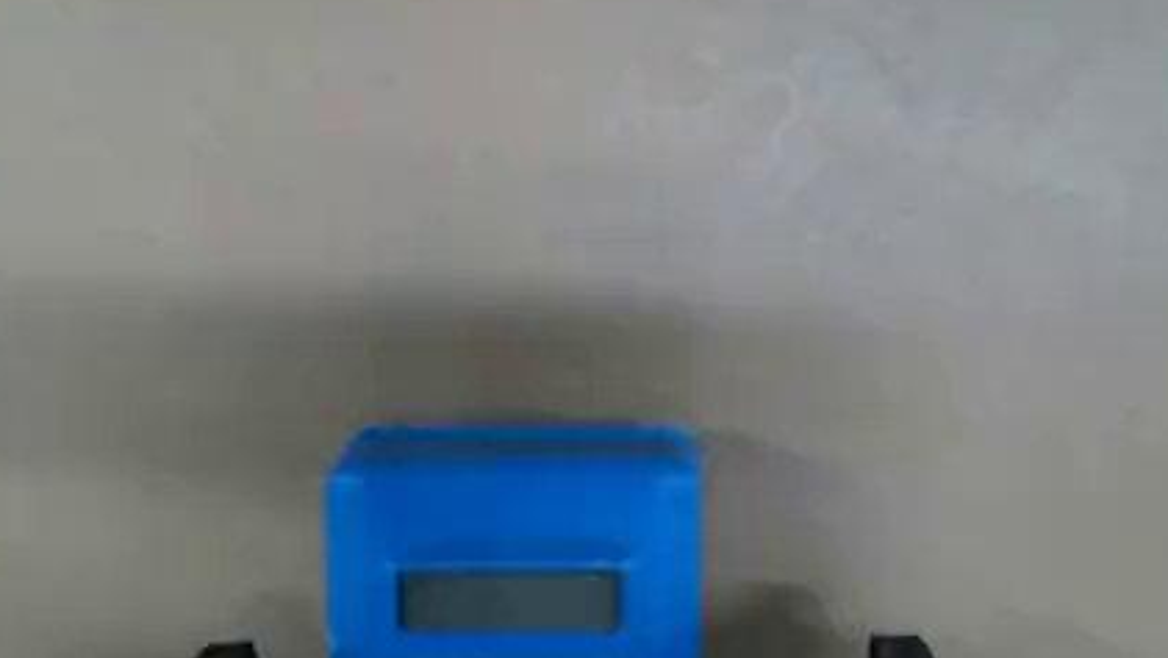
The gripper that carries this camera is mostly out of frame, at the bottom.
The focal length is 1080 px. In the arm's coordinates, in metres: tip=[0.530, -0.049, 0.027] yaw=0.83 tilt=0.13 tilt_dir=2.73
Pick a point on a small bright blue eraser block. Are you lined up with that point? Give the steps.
Small bright blue eraser block: at (517, 637)
Where the gripper would land: (574, 650)
Error right in the image: about -0.006 m
Error up in the image: about 0.005 m
Image right, in the arm's axes = (cos(yaw), sin(yaw)) = (cos(0.83), sin(0.83)) = (0.675, 0.738)
Image up, in the arm's axes = (-sin(yaw), cos(yaw)) = (-0.738, 0.675)
Move = error right * image right + error up * image up = -0.006 * (0.675, 0.738) + 0.005 * (-0.738, 0.675) = (-0.008, -0.001) m
Goal = tip + move = (0.530, -0.049) + (-0.008, -0.001) = (0.522, -0.050) m
Length of the move = sqrt((-0.008)^2 + (-0.001)^2) = 0.008 m
Lined up (within 0.02 m)? 0.008 < 0.02, so yes
